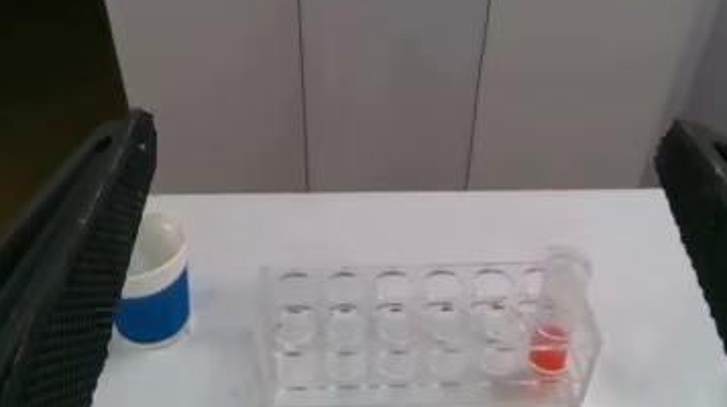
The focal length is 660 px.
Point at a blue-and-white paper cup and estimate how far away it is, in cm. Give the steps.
Pixel: (149, 320)
Endpoints: (143, 345), (178, 223)
Size in the image = sqrt((178 - 143)**2 + (345 - 223)**2) = 127 px
Real size ~ 10.1 cm
Depth = focal length * real size / size in the image = 660 * 10.1 / 127 = 52.5 cm
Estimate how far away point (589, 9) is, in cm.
123.1
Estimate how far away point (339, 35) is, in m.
1.44
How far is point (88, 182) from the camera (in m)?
0.10
